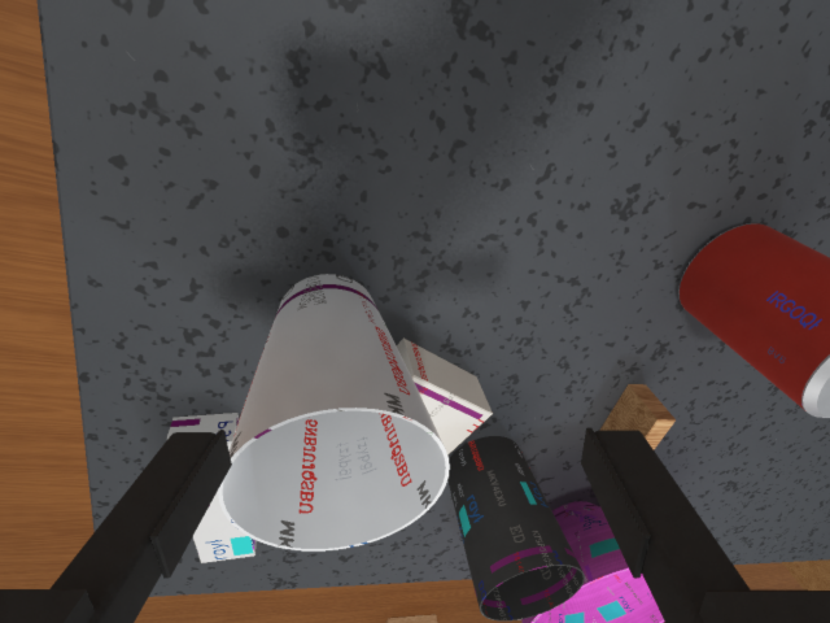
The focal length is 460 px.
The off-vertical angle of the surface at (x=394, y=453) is 7°.
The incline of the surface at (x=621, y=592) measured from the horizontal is 61°.
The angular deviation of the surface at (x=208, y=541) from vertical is 90°.
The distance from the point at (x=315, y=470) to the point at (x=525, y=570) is 0.157 m.
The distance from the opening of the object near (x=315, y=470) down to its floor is 0.118 m.
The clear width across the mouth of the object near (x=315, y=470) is 0.088 m.
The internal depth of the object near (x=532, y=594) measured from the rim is 0.107 m.
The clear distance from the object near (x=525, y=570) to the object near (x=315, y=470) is 0.126 m.
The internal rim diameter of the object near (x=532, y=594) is 0.073 m.
